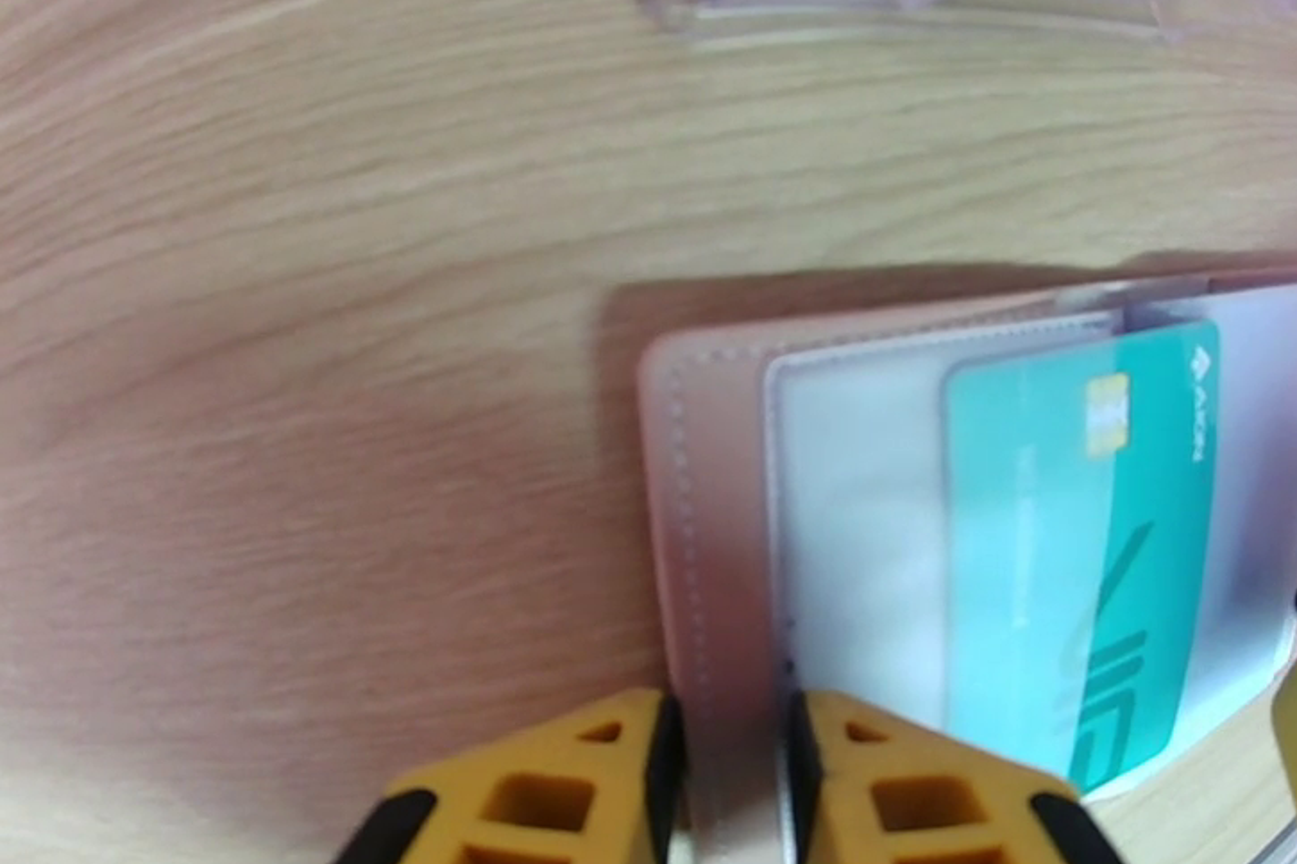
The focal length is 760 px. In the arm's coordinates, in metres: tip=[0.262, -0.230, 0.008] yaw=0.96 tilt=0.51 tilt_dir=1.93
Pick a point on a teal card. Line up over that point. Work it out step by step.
Teal card: pixel (1074, 541)
Spot straight below the gripper: (738, 716)
Gap right in the picture ≈ 0.049 m
Gap up in the picture ≈ 0.020 m
Picture right, in the arm's axes = (cos(yaw), sin(yaw)) = (cos(0.96), sin(0.96)) = (0.574, 0.819)
Picture up, in the arm's axes = (-sin(yaw), cos(yaw)) = (-0.819, 0.574)
Move = gap right × picture right + gap up × picture up = 0.049 × (0.574, 0.819) + 0.020 × (-0.819, 0.574) = (0.012, 0.052) m
New position = tip + move = (0.262, -0.230) + (0.012, 0.052) = (0.274, -0.178) m
Distance to move = √(0.012² + 0.052²) = 0.053 m
Lined up already (within 0.02 m)? 0.053 ≥ 0.02, so no
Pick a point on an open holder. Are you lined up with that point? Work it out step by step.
Open holder: pixel (678, 505)
Spot straight below the gripper: (738, 716)
Gap right in the picture ≈ -0.008 m
Gap up in the picture ≈ 0.030 m
Picture right, in the arm's axes = (cos(yaw), sin(yaw)) = (cos(0.96), sin(0.96)) = (0.574, 0.819)
Picture up, in the arm's axes = (-sin(yaw), cos(yaw)) = (-0.819, 0.574)
Move = gap right × picture right + gap up × picture up = -0.008 × (0.574, 0.819) + 0.030 × (-0.819, 0.574) = (-0.029, 0.011) m
New position = tip + move = (0.262, -0.230) + (-0.029, 0.011) = (0.233, -0.219) m
Distance to move = √((-0.029)² + 0.011²) = 0.031 m
Lined up (within 0.02 m)? 0.031 ≥ 0.02, so no
